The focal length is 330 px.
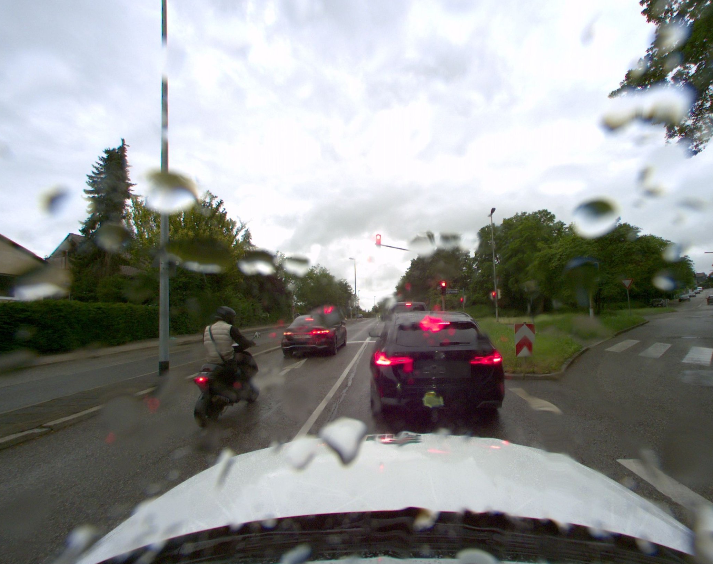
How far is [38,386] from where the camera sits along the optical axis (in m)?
8.66

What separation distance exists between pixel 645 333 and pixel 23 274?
112 feet

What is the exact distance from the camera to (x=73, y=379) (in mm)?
9406

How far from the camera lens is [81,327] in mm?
17129

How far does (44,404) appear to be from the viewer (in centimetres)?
603

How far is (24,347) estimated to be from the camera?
47.3 feet

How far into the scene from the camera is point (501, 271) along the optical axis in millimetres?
43063

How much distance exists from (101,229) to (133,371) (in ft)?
69.8

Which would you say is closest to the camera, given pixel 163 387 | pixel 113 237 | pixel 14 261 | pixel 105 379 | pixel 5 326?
pixel 163 387

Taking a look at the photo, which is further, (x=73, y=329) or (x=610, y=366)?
(x=73, y=329)

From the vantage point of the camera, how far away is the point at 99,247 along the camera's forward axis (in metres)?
28.1

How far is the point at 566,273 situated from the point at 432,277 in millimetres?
45958

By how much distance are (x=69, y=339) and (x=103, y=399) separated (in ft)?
42.5

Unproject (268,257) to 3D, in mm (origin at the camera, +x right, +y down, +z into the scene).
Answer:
(-10869, -2992, 44689)

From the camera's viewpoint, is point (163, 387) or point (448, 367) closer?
point (448, 367)

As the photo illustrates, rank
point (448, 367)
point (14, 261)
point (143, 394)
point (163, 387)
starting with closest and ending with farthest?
point (448, 367) < point (143, 394) < point (163, 387) < point (14, 261)

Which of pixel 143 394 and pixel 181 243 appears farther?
pixel 181 243

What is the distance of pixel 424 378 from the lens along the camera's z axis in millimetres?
4079

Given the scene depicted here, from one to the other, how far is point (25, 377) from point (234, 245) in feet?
75.4

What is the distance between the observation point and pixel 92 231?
28.9 m

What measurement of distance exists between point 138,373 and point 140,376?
5.98 feet

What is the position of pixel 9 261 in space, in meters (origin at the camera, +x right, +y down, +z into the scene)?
(-20.15, -1.07, 22.12)

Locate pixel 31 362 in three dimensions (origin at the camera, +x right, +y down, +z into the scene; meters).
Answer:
(-11.97, 3.03, 13.65)
